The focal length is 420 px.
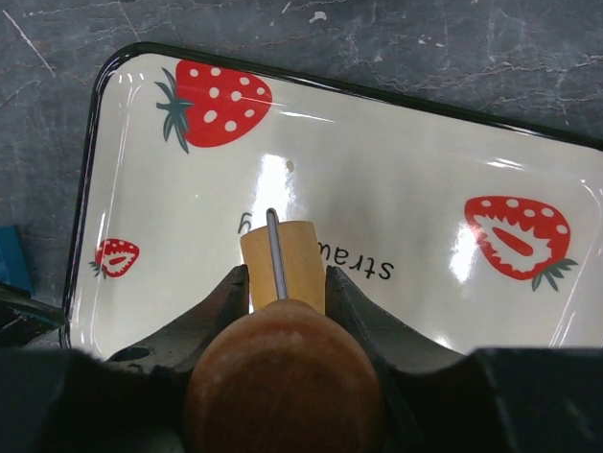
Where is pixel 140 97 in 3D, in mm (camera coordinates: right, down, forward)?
(-115, -92, 291)

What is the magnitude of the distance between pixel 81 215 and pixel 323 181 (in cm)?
18.9

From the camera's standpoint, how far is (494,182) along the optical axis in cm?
24.1

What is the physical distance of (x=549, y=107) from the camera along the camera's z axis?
23.2 centimetres

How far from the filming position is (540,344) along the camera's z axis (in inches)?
9.67

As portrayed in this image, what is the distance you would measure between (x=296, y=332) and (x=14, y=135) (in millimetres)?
360

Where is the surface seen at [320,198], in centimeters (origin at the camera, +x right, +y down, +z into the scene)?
(1.2, -1.8, 26.8)

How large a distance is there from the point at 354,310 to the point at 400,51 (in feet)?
0.653

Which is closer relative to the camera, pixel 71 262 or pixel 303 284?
pixel 303 284

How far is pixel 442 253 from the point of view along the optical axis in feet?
0.831

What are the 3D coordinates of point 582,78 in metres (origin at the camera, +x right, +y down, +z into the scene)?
(0.152, -0.080, 0.226)

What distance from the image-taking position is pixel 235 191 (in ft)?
0.927

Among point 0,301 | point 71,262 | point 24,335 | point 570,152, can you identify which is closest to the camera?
point 570,152

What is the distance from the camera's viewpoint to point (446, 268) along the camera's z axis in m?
0.254

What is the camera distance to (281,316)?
2.91 inches

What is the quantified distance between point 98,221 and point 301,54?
0.195 meters

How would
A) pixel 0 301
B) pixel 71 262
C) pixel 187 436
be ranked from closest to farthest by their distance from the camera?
1. pixel 187 436
2. pixel 0 301
3. pixel 71 262

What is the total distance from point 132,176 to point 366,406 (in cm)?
28.2

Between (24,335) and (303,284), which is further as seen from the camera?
(24,335)

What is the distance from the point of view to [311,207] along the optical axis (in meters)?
0.271

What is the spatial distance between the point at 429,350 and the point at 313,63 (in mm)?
225

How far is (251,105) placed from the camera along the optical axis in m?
0.271
